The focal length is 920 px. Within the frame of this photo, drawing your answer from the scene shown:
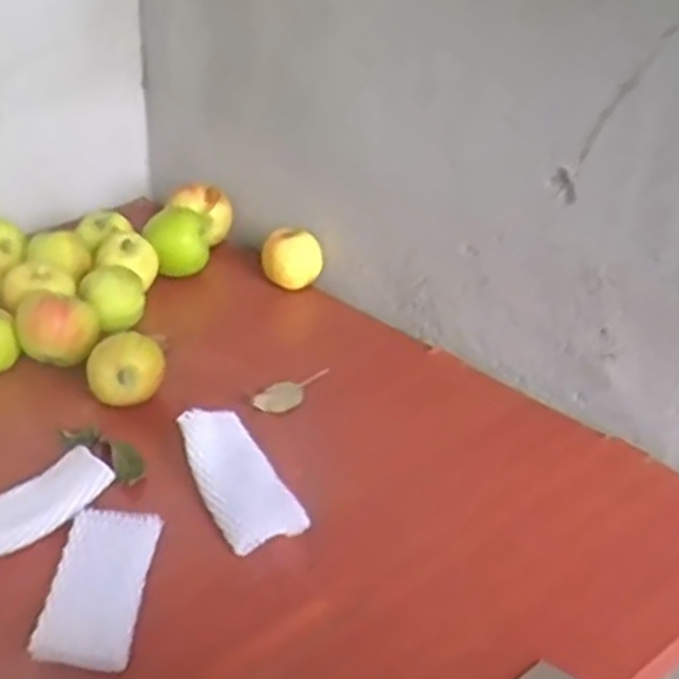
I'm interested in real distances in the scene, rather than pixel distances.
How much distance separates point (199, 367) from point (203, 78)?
297 millimetres

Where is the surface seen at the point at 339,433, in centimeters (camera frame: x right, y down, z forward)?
(-0.1, 7.2, 69.0)

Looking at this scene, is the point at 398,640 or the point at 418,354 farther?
the point at 418,354

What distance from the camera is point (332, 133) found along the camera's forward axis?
32.44 inches

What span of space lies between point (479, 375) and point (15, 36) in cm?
55.8

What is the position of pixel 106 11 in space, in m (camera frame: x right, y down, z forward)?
(-0.235, -0.321, 0.950)

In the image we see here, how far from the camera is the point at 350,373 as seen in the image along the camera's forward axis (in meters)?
0.76

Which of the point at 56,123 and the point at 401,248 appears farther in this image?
the point at 56,123

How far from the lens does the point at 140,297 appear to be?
818mm

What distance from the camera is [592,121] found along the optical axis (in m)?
0.66

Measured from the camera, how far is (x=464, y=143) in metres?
0.72

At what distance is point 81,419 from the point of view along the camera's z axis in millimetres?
696

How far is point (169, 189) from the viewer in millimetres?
1011

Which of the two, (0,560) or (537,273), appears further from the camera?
(537,273)

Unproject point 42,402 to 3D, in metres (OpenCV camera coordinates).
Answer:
(-0.237, 0.051, 0.713)

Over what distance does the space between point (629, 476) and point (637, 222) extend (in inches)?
6.73

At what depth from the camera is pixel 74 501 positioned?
583mm

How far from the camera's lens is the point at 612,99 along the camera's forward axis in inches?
25.40

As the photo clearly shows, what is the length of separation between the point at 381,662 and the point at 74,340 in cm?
38.0

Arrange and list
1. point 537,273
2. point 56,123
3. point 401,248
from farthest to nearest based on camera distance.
point 56,123 → point 401,248 → point 537,273

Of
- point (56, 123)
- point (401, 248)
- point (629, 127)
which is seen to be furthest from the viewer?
point (56, 123)

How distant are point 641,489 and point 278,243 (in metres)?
0.40

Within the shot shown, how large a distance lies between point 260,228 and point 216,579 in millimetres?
454
